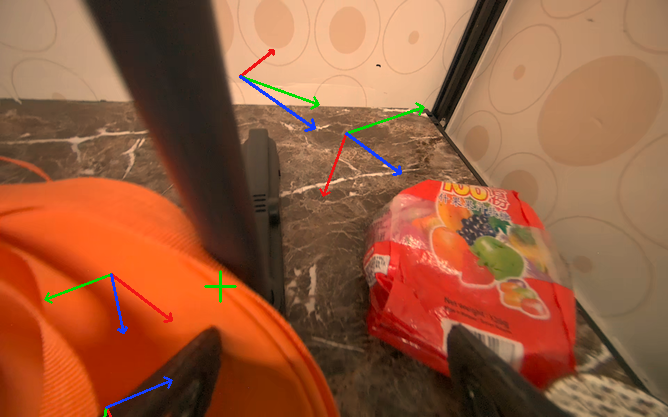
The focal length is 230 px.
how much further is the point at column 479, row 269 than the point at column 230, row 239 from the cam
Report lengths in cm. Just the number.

9.5

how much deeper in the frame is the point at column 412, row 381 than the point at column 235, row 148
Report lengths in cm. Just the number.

9.7

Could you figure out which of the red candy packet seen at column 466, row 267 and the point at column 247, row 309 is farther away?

red candy packet seen at column 466, row 267

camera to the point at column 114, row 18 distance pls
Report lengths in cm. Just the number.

4.1

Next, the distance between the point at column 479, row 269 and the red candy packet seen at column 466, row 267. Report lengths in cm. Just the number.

1.1

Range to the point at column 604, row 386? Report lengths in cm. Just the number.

12.0

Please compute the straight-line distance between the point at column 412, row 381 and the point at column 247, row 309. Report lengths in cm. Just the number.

14.4

